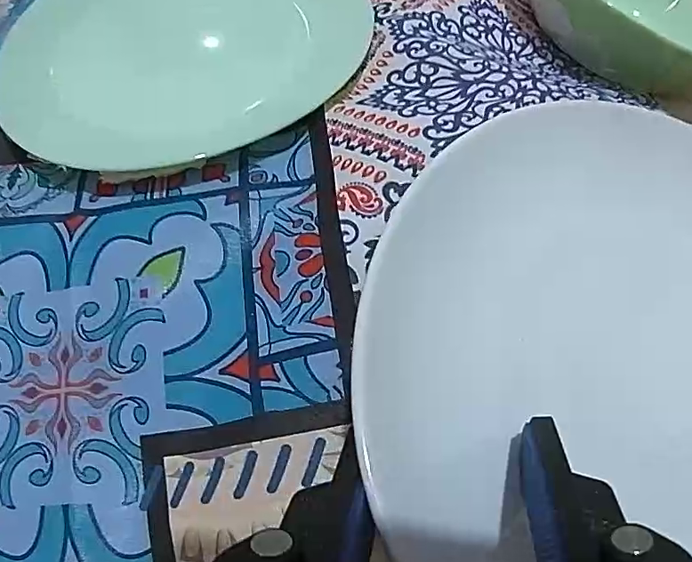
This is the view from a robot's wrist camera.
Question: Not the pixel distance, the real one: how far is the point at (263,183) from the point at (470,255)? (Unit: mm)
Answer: approx. 92 millimeters

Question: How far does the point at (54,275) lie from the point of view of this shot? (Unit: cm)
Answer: approx. 18 centimeters

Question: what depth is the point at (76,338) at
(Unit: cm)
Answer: approx. 17 centimeters

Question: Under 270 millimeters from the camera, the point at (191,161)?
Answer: yes

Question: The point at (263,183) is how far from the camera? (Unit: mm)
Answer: approx. 197 millimeters

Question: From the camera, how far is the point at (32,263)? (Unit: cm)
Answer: approx. 18 centimeters

